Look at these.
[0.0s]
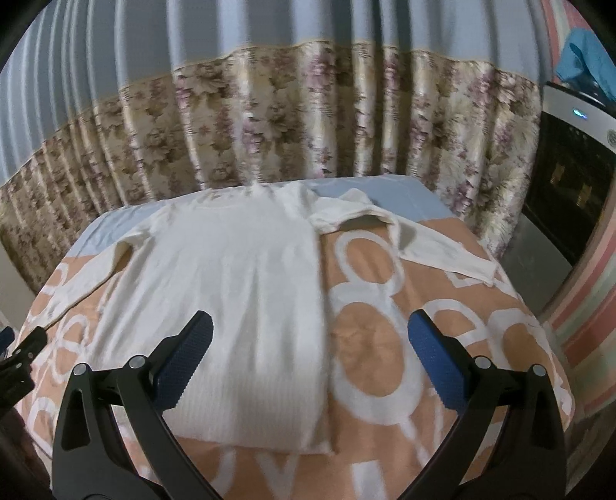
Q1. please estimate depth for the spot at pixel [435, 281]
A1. roughly 12.3 inches

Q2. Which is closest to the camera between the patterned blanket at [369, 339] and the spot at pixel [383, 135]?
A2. the patterned blanket at [369, 339]

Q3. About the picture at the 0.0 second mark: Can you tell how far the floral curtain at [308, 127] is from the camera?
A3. roughly 26.9 inches

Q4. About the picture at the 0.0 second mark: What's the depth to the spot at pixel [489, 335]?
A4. roughly 9.0 inches

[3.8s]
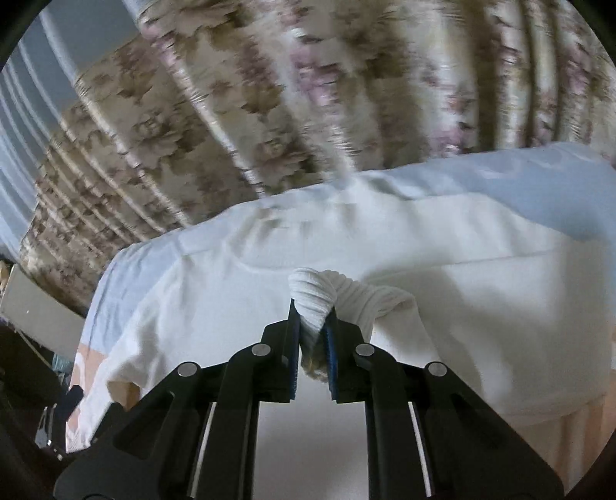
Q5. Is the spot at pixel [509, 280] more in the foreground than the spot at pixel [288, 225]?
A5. yes

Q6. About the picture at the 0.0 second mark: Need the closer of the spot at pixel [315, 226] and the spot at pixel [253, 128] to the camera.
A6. the spot at pixel [315, 226]

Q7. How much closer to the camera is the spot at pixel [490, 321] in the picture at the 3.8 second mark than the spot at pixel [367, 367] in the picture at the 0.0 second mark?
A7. 4.3 inches

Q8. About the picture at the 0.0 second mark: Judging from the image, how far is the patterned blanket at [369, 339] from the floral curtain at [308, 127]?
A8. roughly 25.4 inches

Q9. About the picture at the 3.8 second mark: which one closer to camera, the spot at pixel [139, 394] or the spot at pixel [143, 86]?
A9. the spot at pixel [139, 394]

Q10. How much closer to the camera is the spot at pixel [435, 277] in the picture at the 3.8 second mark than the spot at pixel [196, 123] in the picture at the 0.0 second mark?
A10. 19.0 inches

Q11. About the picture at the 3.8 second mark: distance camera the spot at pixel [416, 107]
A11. roughly 14.2 inches

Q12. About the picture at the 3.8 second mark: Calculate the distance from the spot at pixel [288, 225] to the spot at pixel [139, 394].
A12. roughly 11.0 inches

